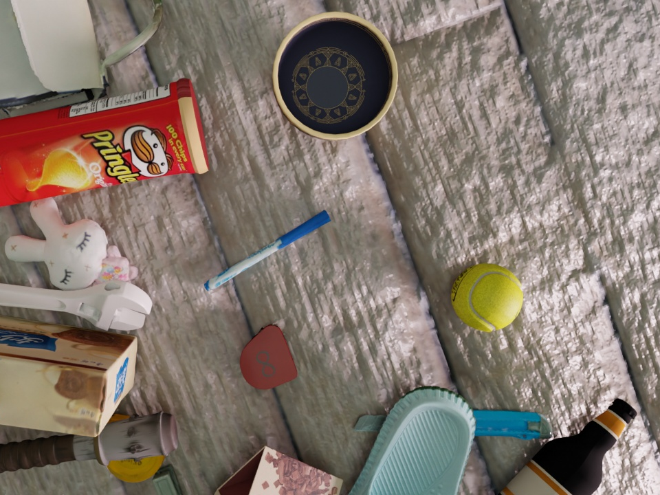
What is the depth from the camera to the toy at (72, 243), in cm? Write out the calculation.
Edges: (29, 209), (137, 275)
Physical span across the line of sight ≈ 12.1 cm
Span in the image = √((137 - 29)² + (275 - 209)²) = 127 px
Focal length ≈ 630 px
Distance = focal length · physical span / span in the image = 630 · 12.1 / 127 = 60.0 cm
